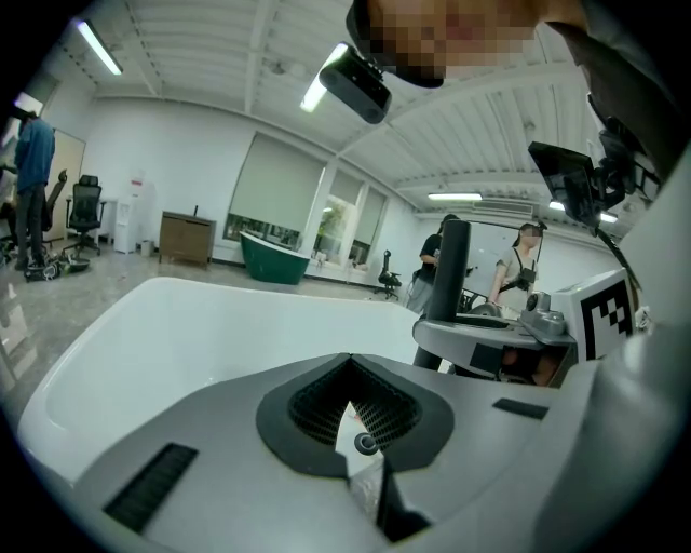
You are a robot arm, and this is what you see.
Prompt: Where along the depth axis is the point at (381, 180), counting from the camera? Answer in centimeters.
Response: 353.1 cm

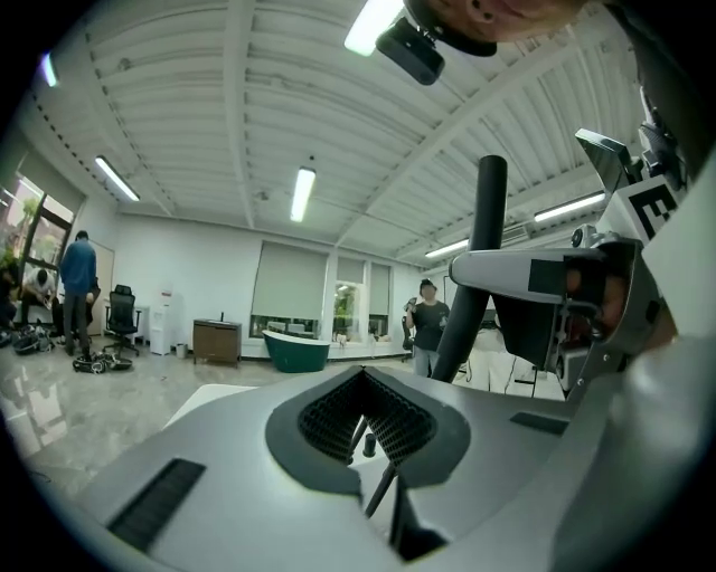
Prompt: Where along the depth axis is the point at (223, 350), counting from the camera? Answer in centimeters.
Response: 217.9 cm

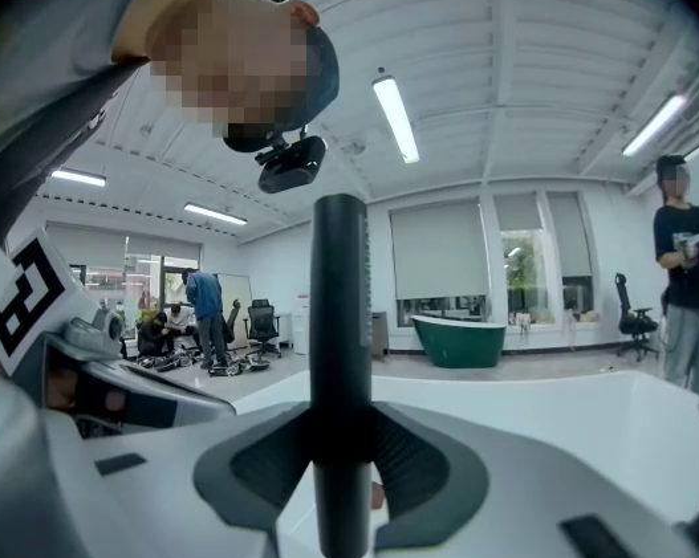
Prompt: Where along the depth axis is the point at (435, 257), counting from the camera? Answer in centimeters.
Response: 313.6 cm

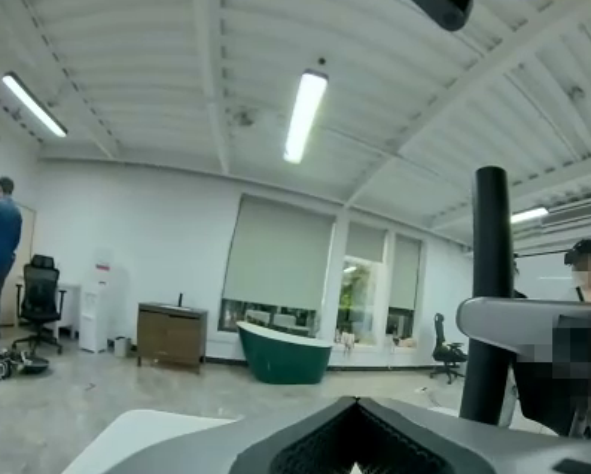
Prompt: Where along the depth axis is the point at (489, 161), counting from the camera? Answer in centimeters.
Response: 197.8 cm

